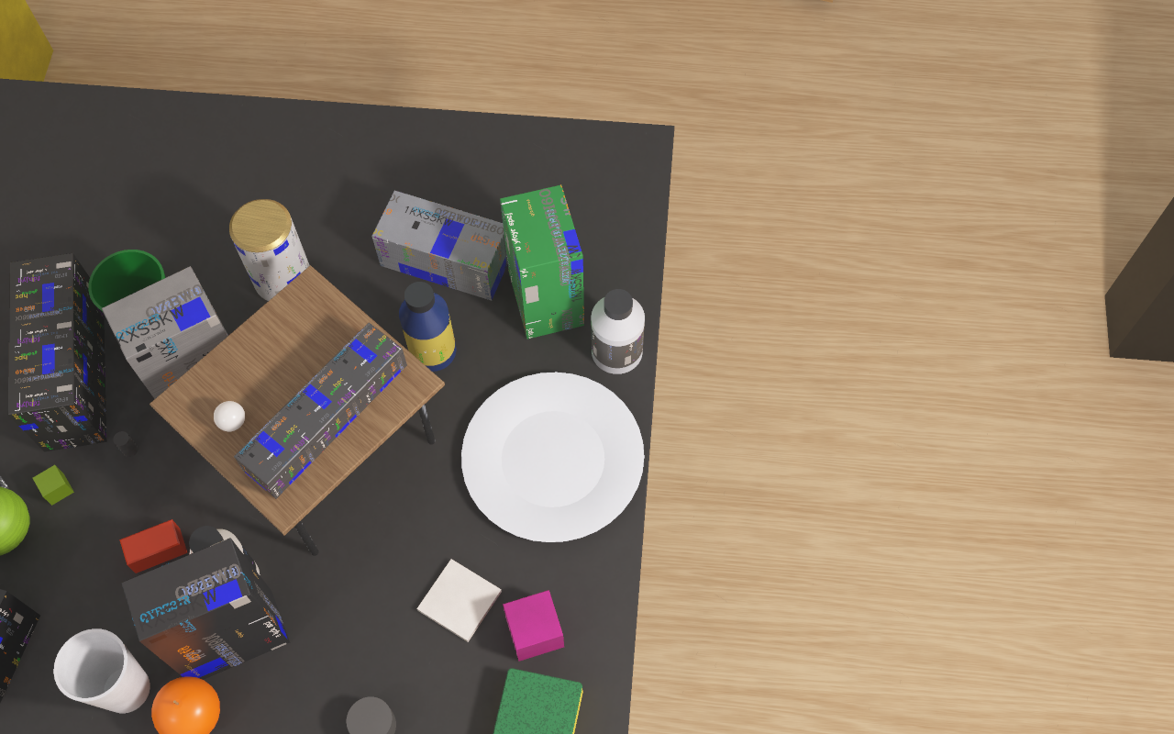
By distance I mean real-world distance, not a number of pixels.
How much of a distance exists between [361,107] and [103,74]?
1106 mm

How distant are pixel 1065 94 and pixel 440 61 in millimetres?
1156

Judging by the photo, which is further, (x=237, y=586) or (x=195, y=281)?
(x=195, y=281)

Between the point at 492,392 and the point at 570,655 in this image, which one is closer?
the point at 570,655

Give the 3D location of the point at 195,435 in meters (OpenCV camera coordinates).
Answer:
(-0.377, 0.066, 1.306)

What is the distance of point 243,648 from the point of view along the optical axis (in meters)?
1.321

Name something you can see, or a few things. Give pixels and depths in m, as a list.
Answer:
- box [321, 410]: 1.273 m
- bottle [617, 332]: 1.414 m

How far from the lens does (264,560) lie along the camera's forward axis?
1.403 metres

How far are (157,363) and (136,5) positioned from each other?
1.493 meters

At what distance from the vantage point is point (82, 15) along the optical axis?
259.2 cm

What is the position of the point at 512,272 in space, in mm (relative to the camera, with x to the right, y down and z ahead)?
(-82, -103, 1492)

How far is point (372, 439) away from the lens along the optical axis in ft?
4.273

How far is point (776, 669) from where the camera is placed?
2.040 m

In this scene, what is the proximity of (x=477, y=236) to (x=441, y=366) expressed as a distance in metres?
0.148

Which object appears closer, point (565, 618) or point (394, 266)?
point (565, 618)

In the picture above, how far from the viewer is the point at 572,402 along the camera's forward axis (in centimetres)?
146.8

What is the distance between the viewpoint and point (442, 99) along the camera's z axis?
98.39 inches

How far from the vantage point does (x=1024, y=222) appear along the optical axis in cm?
237.4
